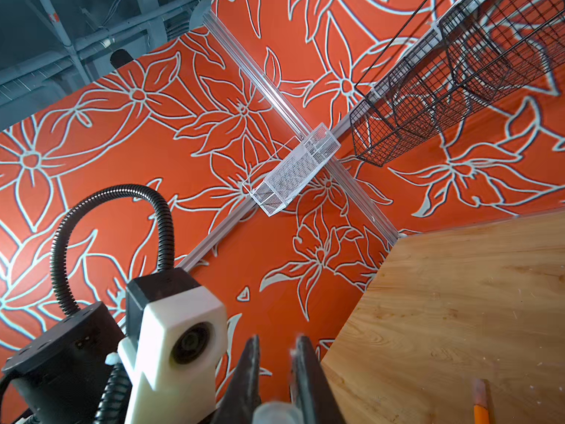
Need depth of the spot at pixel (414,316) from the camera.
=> 547 millimetres
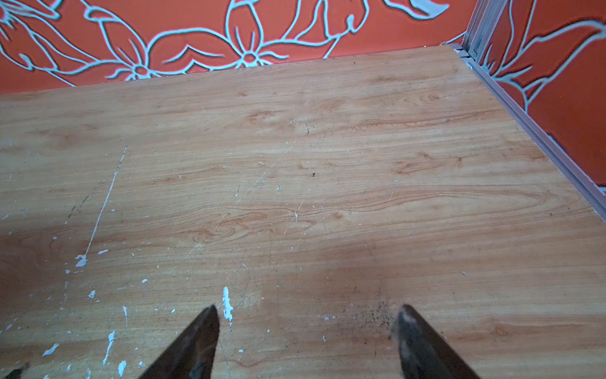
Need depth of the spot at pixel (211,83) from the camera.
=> 450 millimetres
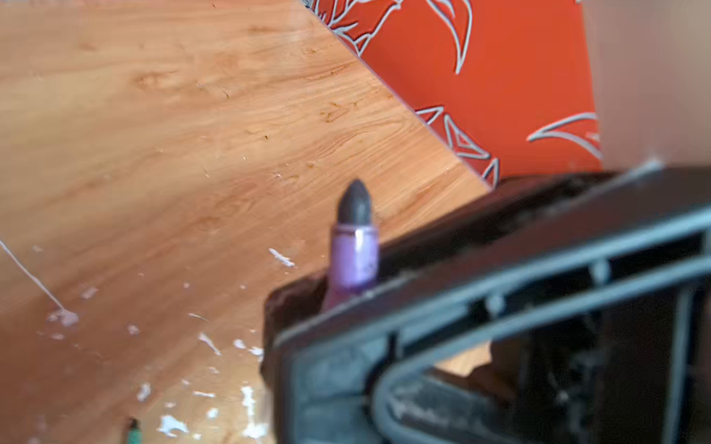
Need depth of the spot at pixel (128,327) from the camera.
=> 264 millimetres
